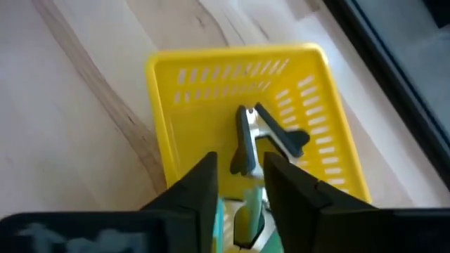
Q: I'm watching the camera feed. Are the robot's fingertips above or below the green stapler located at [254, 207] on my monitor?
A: Above
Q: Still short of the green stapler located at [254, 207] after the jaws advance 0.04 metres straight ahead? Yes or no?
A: No
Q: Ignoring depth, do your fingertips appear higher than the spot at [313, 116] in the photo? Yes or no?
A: No
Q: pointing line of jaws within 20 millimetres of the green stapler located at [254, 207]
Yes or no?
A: No
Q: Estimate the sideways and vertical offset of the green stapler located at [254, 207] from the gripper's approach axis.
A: Right by 0.009 metres and down by 0.047 metres
